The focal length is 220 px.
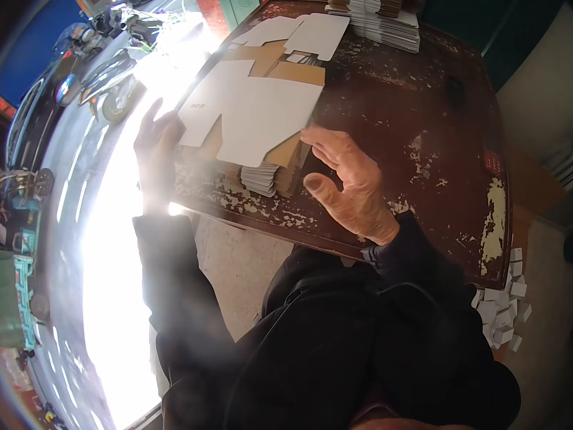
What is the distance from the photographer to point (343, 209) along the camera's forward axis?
0.701ft

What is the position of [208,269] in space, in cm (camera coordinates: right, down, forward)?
(-43.0, 29.4, 112.6)

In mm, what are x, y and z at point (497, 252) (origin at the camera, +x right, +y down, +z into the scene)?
(465, 85, 314)

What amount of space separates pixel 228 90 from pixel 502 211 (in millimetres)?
613

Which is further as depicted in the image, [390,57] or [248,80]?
[390,57]

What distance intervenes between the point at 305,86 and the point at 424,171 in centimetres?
29.1

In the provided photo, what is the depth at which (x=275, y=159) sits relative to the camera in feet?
0.746

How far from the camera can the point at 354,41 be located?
47.1cm

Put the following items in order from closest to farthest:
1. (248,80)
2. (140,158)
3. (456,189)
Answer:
1. (140,158)
2. (248,80)
3. (456,189)

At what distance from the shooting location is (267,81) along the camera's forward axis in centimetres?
26.7

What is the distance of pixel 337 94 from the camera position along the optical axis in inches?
17.07

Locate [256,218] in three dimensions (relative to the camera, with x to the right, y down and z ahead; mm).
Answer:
(-54, 6, 394)

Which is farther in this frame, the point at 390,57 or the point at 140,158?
the point at 390,57

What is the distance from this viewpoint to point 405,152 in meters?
0.388

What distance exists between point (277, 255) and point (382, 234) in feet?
2.916

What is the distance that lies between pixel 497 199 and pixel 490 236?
96 mm

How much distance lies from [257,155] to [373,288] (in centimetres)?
30.8

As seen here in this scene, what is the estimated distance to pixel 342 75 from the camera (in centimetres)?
44.7

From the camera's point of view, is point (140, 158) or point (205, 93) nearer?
point (140, 158)

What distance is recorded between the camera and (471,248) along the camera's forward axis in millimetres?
329

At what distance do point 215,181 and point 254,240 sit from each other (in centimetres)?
74.2

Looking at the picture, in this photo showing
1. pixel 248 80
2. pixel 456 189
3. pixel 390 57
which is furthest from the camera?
pixel 390 57

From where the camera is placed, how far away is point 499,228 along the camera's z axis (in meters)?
0.323
